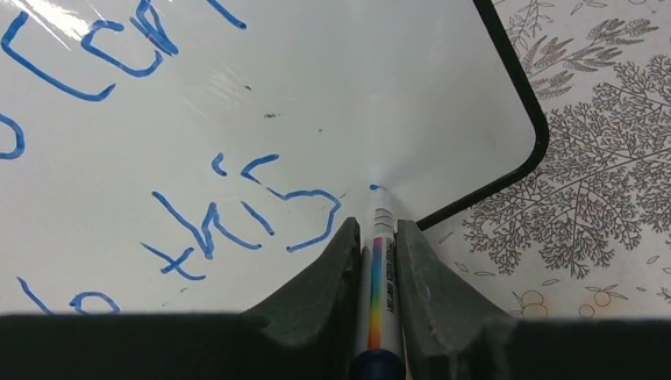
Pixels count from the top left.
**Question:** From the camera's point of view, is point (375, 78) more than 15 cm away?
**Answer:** yes

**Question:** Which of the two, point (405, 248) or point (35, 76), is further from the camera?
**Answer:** point (35, 76)

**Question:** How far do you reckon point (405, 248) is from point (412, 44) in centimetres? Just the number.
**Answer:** 8.9

